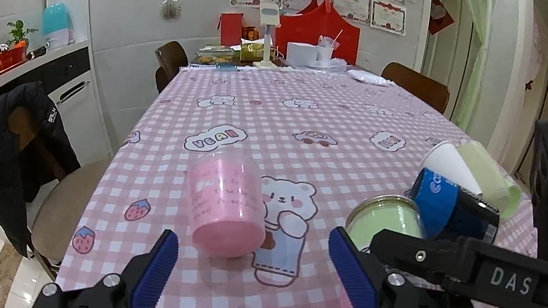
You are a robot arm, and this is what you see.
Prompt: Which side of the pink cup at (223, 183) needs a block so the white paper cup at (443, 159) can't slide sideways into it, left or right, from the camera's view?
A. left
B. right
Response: B

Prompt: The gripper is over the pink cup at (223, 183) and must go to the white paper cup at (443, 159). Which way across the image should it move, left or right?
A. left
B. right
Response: B

